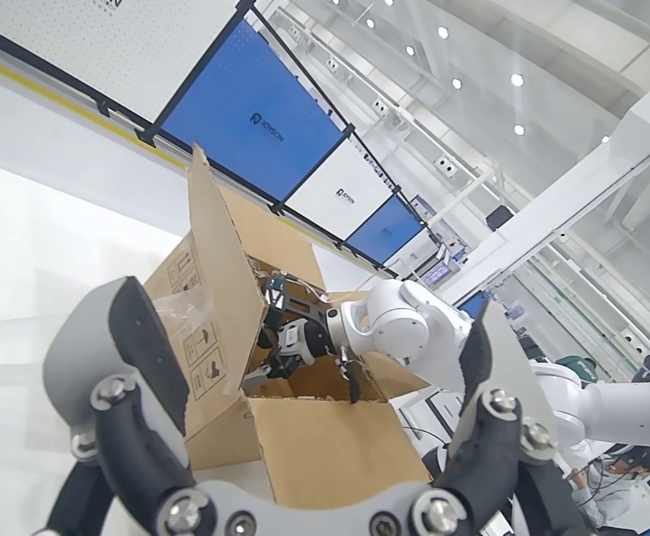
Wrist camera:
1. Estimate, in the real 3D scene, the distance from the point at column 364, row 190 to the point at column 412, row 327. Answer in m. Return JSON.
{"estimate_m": 3.89}
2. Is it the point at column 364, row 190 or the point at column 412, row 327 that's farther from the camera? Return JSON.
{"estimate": "point at column 364, row 190"}
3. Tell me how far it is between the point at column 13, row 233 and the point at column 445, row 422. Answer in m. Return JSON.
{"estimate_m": 3.40}
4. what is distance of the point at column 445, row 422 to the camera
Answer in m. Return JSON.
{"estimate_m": 3.08}
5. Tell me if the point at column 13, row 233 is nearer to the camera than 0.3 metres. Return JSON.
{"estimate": false}
